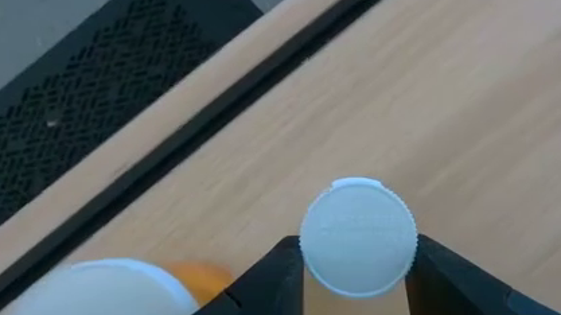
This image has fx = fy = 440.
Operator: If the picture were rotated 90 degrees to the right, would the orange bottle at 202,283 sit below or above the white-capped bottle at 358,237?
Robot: above
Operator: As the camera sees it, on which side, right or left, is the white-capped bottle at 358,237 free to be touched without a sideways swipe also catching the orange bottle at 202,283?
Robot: right
